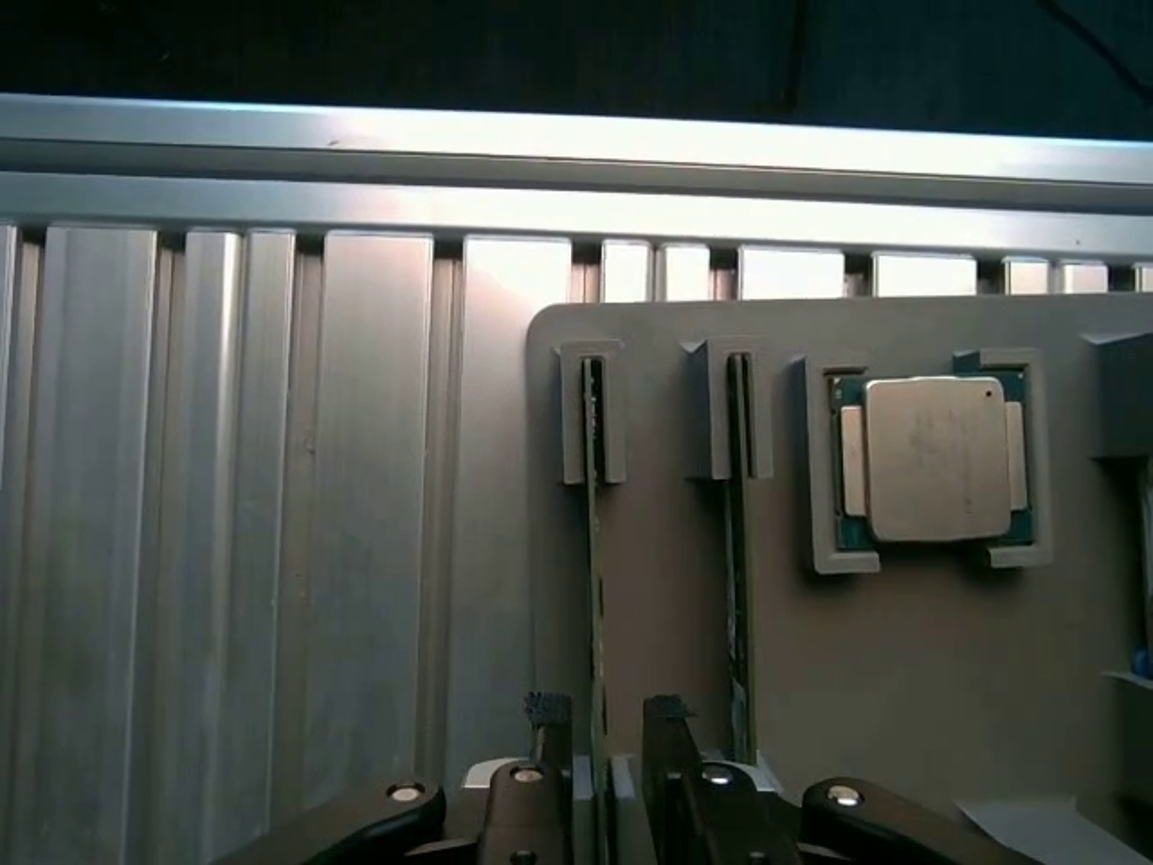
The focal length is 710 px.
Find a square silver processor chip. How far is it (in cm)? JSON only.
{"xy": [934, 431], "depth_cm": 18.4}
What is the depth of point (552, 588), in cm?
19.6
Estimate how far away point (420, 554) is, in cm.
20.0
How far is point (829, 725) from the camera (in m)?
0.193
